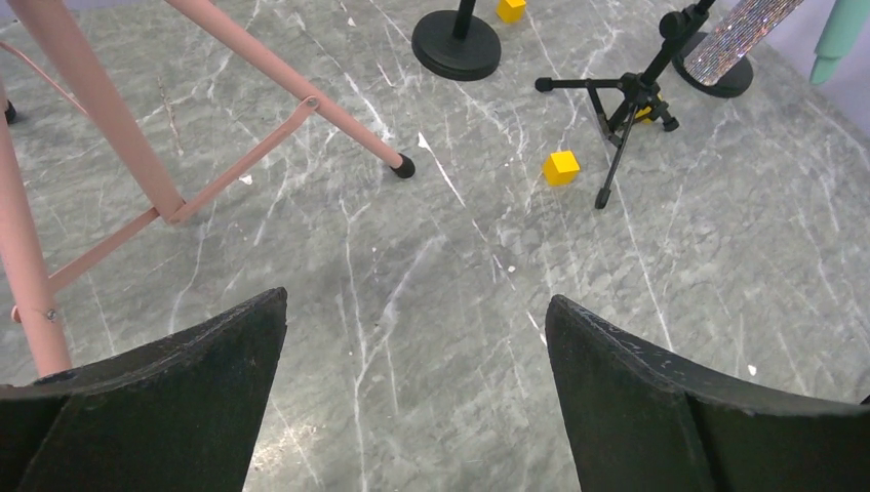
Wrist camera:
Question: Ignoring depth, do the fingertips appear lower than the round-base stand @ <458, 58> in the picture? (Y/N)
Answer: Y.

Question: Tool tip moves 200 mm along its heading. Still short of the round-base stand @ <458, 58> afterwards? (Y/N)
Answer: Y

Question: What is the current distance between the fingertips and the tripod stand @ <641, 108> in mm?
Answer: Around 405 mm to the tripod stand @ <641, 108>.

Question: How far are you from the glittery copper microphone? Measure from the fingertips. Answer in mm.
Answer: 449 mm.

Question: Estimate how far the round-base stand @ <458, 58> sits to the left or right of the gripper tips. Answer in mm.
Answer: For the round-base stand @ <458, 58>: 30 mm to the right.

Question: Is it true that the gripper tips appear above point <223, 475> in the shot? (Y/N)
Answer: Y.

